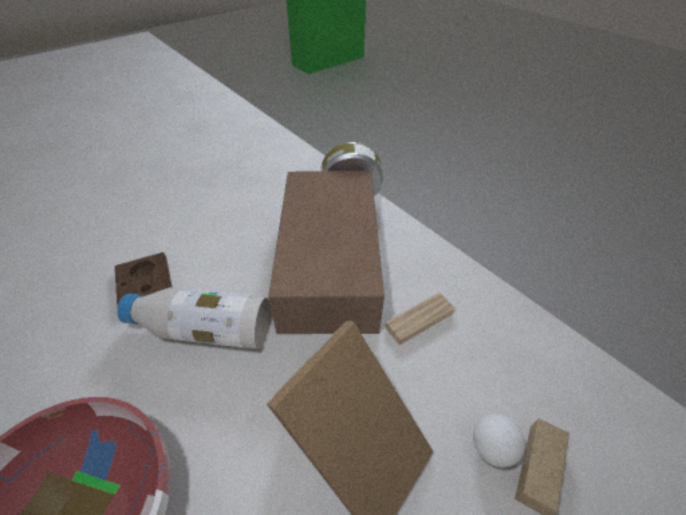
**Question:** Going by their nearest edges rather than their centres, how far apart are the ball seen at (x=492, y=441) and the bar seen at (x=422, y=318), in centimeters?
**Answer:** 10 centimeters

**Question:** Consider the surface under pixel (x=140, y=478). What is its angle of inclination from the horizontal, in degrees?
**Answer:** 34°

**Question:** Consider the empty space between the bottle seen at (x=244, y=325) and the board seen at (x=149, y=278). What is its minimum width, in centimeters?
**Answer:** 1 centimeter

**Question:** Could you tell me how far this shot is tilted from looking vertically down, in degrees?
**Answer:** 43°

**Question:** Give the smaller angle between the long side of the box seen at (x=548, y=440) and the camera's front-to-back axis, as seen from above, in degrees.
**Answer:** 29°

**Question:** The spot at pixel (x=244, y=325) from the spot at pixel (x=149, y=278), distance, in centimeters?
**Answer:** 16 centimeters

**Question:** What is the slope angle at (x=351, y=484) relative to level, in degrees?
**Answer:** 51°

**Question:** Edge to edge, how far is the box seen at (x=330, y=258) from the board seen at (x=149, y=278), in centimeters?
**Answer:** 12 centimeters

